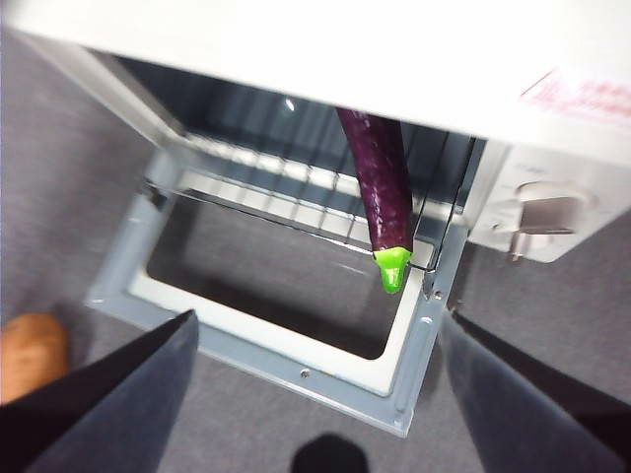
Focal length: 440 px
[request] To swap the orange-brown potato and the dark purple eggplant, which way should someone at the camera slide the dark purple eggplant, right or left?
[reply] left
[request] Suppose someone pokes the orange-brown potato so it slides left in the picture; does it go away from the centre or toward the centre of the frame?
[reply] away from the centre
